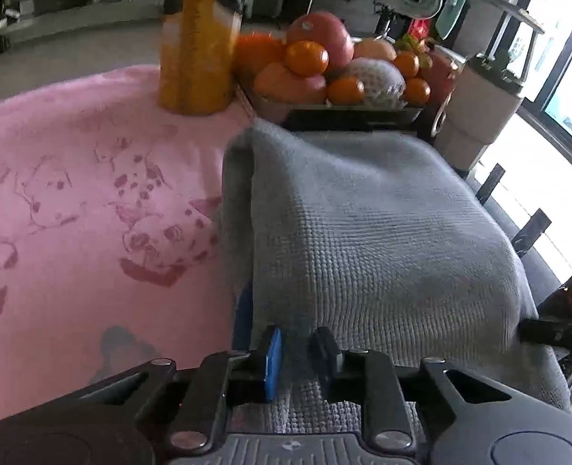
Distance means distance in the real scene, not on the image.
What's the distance between point <54, 18> and point <157, 152>? Round it. ~206 cm
What's the distance between point <497, 34> and point <127, 79>? Round it. ~201 cm
What's the distance between point <20, 172> and point <50, 207>? Round it. ~7 cm
Is it more than 40 cm from the camera to point <50, 207>? Answer yes or no. No
